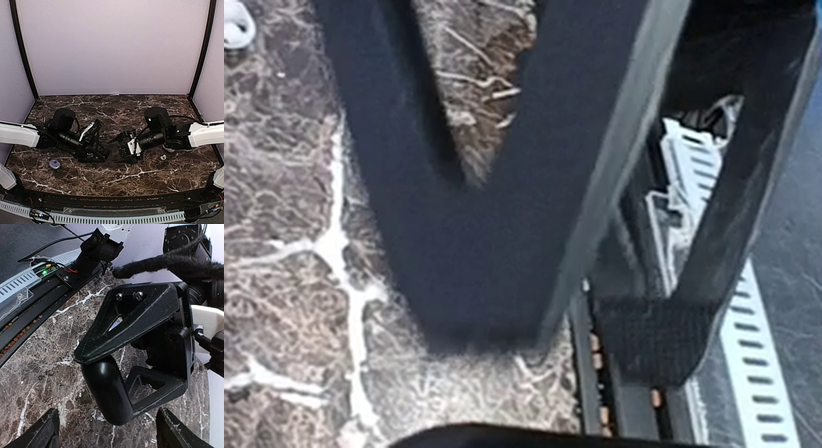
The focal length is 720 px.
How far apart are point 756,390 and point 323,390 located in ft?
0.708

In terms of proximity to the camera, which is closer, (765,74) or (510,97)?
(765,74)

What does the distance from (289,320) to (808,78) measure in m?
0.213

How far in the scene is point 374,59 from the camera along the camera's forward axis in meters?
0.073

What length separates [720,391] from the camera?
340 mm

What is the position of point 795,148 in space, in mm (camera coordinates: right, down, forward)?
(208, -56, 521)

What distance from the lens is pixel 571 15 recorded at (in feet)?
0.208

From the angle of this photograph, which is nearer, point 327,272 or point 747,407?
point 327,272

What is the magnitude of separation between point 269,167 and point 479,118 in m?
0.124

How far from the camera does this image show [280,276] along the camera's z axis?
0.912 feet

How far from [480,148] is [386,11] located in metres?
0.300

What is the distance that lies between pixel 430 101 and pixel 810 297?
398 mm

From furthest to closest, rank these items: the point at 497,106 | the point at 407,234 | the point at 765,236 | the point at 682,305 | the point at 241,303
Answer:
1. the point at 765,236
2. the point at 497,106
3. the point at 241,303
4. the point at 682,305
5. the point at 407,234

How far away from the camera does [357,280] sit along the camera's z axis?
0.294 metres

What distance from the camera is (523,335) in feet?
0.214

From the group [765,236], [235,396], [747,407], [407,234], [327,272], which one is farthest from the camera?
[765,236]

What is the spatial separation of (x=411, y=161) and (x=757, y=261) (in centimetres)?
37.8

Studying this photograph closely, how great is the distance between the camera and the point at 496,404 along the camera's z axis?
0.949 feet

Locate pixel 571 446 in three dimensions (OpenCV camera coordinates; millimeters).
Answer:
(6, 28, 88)

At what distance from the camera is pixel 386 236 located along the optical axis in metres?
0.071

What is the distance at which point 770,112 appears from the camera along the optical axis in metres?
0.128

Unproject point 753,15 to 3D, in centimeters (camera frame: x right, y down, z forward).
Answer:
(4.6, -4.1, 13.5)

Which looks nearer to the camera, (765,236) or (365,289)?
(365,289)
